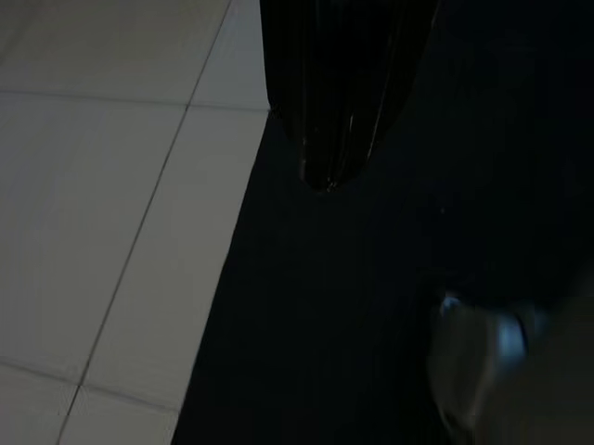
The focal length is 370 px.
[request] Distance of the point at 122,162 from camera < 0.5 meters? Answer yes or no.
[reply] no
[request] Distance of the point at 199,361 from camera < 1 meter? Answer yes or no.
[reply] yes
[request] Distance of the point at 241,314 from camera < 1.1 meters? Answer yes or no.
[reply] yes
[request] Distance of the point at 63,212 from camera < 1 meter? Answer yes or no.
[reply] yes
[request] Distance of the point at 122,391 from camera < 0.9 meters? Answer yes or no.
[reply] yes
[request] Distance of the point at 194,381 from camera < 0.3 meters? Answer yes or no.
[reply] no
